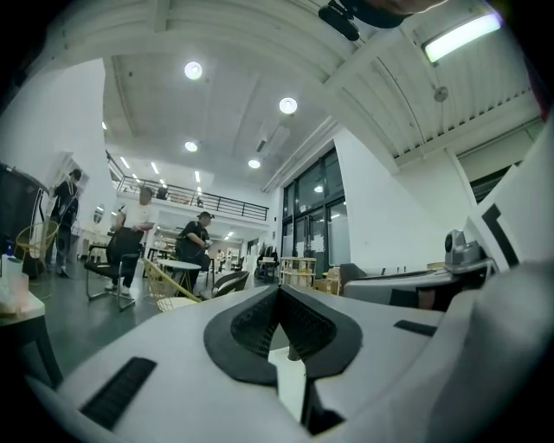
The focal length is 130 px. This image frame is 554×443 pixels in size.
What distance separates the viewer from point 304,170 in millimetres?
4922

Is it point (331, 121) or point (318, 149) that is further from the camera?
point (318, 149)

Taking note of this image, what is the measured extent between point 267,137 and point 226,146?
206.0 cm

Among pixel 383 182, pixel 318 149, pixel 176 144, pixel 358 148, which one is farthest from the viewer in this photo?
pixel 176 144

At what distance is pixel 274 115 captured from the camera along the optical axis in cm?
377.2

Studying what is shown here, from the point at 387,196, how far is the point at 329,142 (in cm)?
260.8

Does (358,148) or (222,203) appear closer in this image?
(358,148)

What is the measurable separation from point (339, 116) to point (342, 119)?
0.06 m

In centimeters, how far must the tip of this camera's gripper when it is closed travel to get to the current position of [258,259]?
551.1

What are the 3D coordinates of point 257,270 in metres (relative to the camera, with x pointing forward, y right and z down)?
(5.162, -0.841, 2.058)

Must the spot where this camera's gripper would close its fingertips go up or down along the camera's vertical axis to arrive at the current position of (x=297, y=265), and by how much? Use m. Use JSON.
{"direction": "down", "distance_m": 0.798}

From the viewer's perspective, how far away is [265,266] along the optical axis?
474.7 cm

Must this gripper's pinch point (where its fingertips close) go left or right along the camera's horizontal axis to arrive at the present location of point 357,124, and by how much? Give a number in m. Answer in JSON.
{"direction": "right", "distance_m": 0.949}

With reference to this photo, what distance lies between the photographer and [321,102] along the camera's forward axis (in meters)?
1.05

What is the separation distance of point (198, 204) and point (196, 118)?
3589 mm

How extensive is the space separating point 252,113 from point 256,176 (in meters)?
3.21

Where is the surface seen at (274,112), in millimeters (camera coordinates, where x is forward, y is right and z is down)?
(3689, -103, -3671)

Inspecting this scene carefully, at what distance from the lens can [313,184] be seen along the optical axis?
180.15 inches

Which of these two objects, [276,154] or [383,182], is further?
[276,154]

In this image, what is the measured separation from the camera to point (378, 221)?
6.964ft

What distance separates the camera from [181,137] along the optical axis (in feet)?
14.12

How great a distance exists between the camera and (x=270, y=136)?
168.91 inches

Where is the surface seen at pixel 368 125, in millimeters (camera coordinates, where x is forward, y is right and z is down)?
(1304, 1207, -1270)

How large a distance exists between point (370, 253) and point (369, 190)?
4.238 ft

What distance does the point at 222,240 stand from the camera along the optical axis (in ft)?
24.37

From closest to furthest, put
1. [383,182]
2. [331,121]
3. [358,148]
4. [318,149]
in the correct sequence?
1. [383,182]
2. [358,148]
3. [331,121]
4. [318,149]

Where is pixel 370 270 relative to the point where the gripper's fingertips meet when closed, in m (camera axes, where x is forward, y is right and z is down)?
(1.701, 1.525, 0.768)
